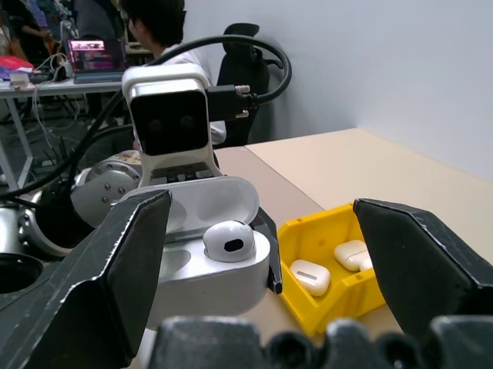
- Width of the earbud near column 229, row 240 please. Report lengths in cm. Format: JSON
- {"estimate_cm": 1.9}
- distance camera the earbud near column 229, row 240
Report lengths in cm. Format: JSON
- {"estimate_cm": 11.5}
